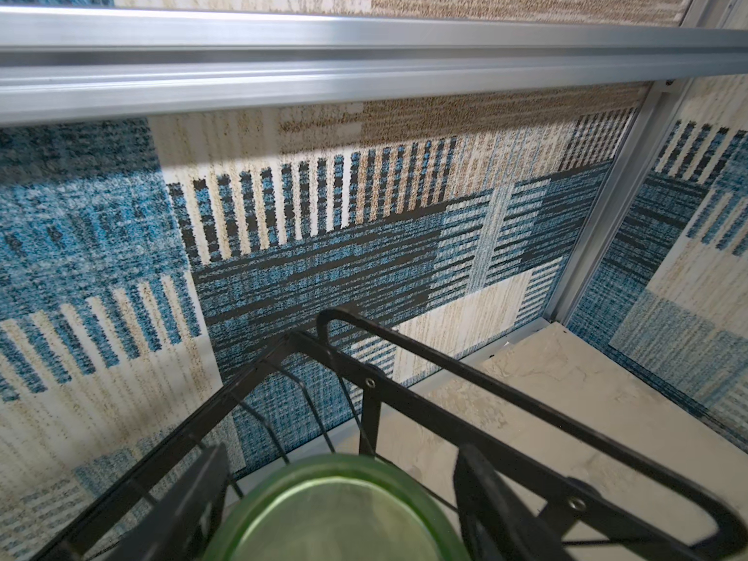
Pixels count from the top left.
In the wrist camera's image, what's the vertical gap between the rack at (577,504) and the gripper's pointing direction?
A: down by 4.7 centimeters
B: up by 4.7 centimeters
A: down by 4.7 centimeters

How far left/right must the TCP travel to sit in line with the rack at (577,504)?
A: right by 9.5 centimeters
B: left by 9.5 centimeters
A: right by 9.5 centimeters

How far must the jaws travel forward to reach the level of the rack at (577,504)?
1.7 centimeters.

